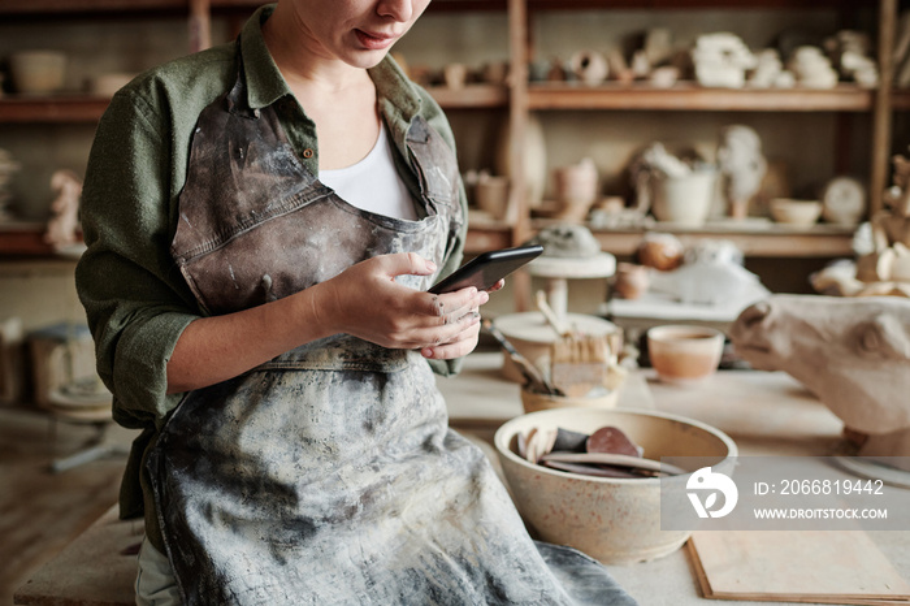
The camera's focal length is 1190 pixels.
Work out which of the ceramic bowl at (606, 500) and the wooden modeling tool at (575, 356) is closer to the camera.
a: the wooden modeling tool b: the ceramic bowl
b

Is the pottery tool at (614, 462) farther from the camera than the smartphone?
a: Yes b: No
a

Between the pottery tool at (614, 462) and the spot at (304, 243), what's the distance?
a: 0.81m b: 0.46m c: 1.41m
b

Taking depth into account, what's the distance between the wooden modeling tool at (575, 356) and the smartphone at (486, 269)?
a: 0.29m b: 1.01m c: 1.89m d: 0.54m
d

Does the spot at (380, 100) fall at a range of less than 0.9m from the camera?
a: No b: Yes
a

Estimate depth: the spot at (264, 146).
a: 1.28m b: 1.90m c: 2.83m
a

